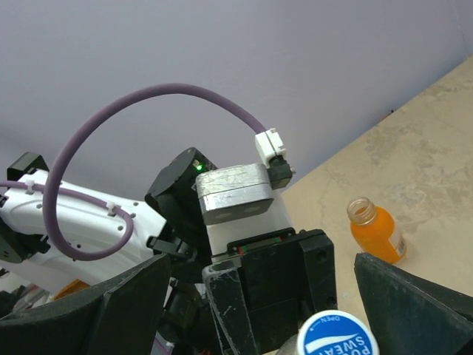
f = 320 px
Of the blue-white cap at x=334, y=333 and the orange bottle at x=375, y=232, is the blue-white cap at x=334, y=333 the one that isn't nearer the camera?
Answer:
No.
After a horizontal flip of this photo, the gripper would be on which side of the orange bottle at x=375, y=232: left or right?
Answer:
Right.
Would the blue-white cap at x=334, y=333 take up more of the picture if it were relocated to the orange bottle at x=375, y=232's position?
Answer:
No.
